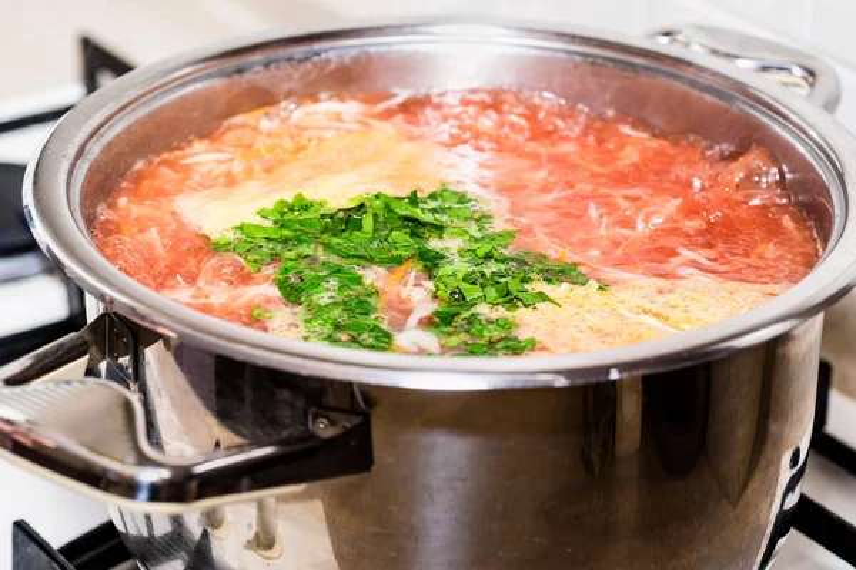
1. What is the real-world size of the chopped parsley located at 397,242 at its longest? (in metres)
Approx. 0.125 metres.
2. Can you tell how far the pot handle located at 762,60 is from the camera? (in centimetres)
Approx. 65.6 centimetres.
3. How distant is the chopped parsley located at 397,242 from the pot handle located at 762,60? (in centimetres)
Approx. 15.5 centimetres.
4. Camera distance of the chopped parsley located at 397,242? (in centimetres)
Approx. 60.9 centimetres.
